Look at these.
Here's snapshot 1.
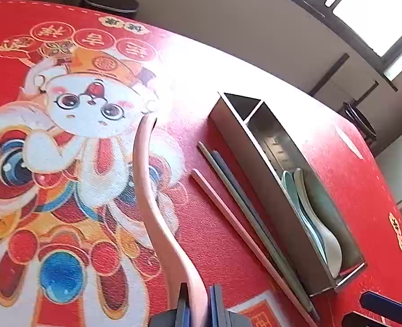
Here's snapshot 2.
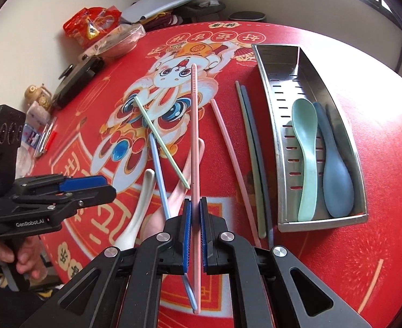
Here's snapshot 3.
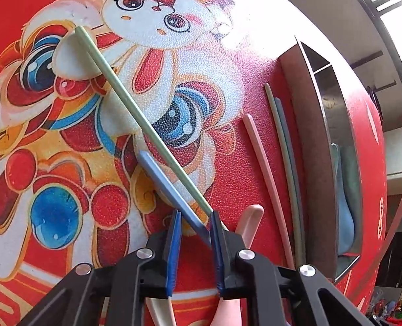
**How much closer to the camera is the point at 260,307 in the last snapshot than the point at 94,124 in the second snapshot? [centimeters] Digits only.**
26

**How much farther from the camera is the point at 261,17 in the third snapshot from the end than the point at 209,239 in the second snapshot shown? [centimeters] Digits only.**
111

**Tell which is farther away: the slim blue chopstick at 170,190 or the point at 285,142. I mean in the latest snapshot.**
point at 285,142

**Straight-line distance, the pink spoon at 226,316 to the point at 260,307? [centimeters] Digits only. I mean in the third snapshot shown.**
10

